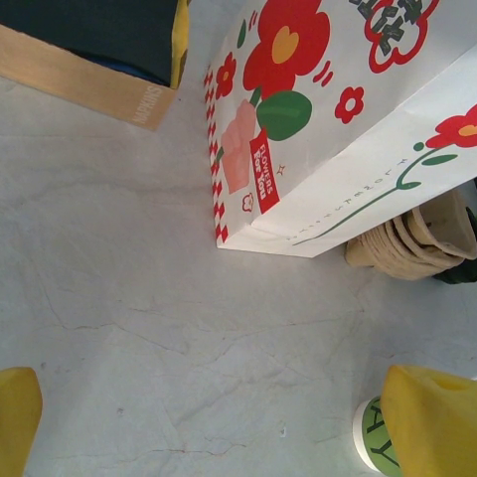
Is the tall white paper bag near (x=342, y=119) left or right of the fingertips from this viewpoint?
Right.
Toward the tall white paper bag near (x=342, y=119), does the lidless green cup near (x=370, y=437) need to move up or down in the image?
Up.
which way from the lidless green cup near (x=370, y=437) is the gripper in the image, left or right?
Left.
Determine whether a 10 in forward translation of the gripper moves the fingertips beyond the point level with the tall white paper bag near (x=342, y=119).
Yes.
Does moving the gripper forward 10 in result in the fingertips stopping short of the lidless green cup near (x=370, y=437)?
No.
